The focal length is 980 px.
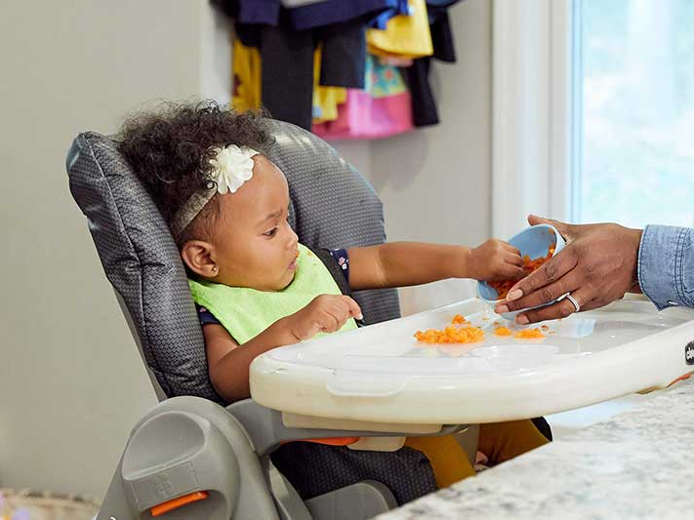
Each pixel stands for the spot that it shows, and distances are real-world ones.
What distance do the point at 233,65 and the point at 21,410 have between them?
41.5 inches

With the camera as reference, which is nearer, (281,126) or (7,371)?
(281,126)

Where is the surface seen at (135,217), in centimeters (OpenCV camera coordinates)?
(-27, -6, 128)

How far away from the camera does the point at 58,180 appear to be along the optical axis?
242 centimetres

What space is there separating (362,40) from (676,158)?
36.3 inches

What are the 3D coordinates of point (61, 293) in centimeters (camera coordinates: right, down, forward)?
(-71, 8, 247)

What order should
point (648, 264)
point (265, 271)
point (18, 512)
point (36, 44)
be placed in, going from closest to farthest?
point (648, 264) < point (265, 271) < point (18, 512) < point (36, 44)

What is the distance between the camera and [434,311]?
135cm

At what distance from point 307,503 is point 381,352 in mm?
230

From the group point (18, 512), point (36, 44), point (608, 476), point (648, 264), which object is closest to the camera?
point (608, 476)

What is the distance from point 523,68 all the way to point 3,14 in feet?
4.43

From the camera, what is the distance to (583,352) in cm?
104

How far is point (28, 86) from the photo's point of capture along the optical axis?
243 cm

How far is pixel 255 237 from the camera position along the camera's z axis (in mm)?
1424

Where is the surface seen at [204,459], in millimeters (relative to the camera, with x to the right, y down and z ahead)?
(-160, 224, 1108)

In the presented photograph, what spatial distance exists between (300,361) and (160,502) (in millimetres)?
268

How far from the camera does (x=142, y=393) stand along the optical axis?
95.4 inches

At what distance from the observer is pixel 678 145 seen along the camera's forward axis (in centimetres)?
263

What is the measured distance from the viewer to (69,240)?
243cm

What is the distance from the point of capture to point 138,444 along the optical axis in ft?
3.87

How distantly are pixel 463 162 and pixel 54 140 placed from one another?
1.11m

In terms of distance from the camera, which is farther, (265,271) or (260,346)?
(265,271)
